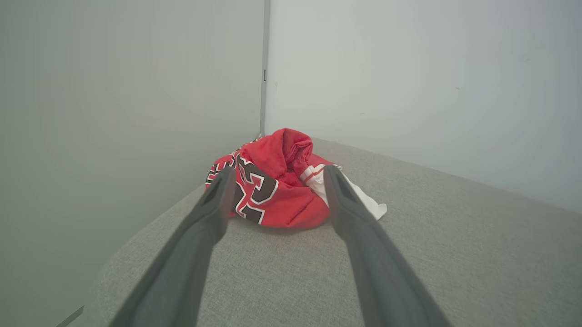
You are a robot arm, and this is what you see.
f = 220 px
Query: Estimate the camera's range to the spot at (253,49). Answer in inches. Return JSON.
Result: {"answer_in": 25.8}
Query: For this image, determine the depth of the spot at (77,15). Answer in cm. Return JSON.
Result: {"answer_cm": 29.6}
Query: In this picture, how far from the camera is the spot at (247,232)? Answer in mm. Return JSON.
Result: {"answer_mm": 273}
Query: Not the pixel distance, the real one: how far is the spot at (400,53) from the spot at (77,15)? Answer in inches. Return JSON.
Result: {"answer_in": 25.6}
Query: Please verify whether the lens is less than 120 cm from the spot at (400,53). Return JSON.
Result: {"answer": true}
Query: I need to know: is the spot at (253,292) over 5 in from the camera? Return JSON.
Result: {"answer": true}
